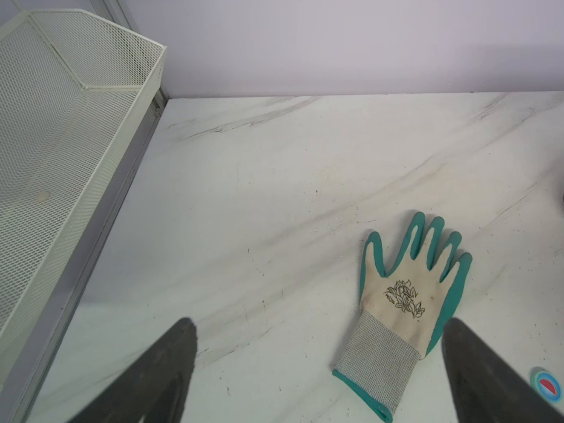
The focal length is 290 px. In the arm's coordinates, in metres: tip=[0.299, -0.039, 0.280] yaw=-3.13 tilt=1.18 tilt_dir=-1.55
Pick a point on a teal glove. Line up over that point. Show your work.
Teal glove: pixel (410, 300)
Going straight down, the gripper lands at: (325, 404)
Error right in the picture ≈ 0.102 m
Error up in the picture ≈ 0.091 m
Picture right, in the arm's axes = (cos(yaw), sin(yaw)) = (cos(-3.13), sin(-3.13)) = (-1.000, -0.012)
Picture up, in the arm's axes = (-sin(yaw), cos(yaw)) = (0.012, -1.000)
Move = error right * picture right + error up * picture up = 0.102 * (-1.000, -0.012) + 0.091 * (0.012, -1.000) = (-0.101, -0.092) m
New position = tip + move = (0.299, -0.039) + (-0.101, -0.092) = (0.198, -0.131) m
Distance to move = sqrt((-0.101)^2 + (-0.092)^2) = 0.137 m
Lined up already (within 0.02 m)? 0.137 >= 0.02, so no
